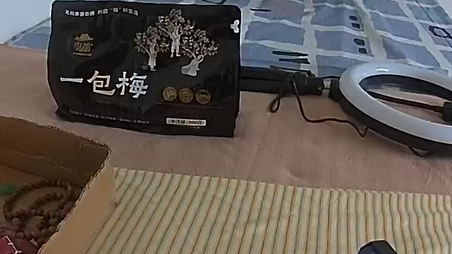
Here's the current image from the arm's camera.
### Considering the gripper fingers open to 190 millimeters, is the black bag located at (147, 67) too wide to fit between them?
Nope

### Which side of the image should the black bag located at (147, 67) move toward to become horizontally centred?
right

